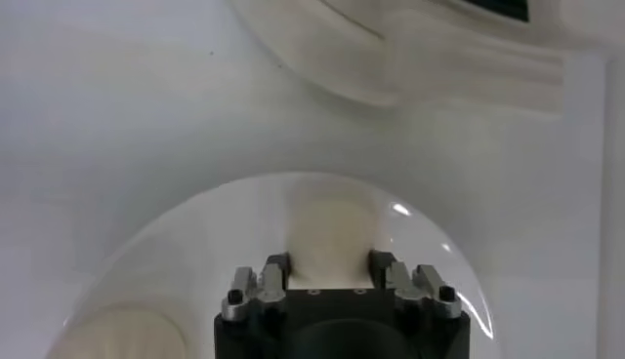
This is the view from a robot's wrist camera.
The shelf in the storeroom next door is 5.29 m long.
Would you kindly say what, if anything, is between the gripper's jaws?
A pale, rounded object that looks like a bun is between the jaws.
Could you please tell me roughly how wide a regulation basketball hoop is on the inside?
A regulation basketball hoop is about 46 cm (18 inches) across on the inside.
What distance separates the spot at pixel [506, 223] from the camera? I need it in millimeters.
281
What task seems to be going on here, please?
Picking up or placing bun-like items
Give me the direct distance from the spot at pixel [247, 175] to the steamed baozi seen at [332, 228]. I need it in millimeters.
74
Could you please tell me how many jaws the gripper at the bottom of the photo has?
Two jaws
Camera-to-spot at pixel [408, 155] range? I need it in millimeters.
265
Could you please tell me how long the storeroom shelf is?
5.29 m
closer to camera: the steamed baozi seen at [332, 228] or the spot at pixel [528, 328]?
steamed baozi seen at [332, 228]
